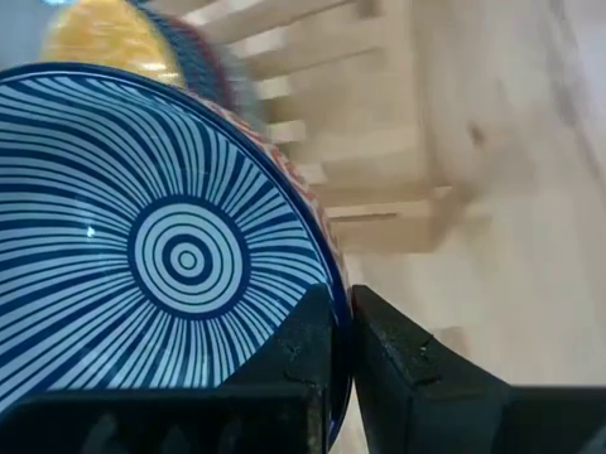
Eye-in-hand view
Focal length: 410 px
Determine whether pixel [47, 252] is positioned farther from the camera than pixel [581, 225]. No
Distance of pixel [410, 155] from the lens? 0.212 m
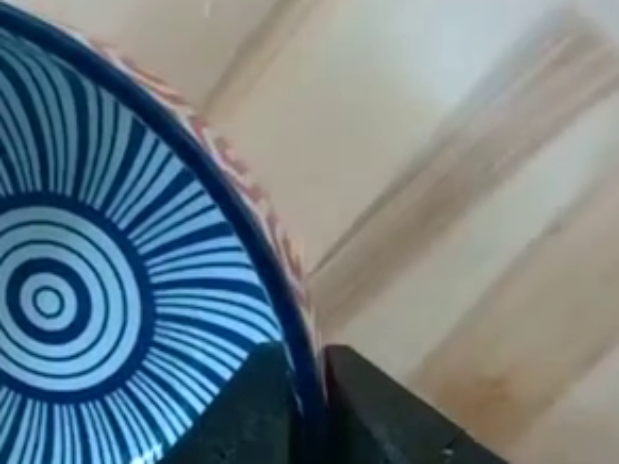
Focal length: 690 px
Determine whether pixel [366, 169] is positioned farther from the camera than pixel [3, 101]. Yes
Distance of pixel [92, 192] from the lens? 0.123 m
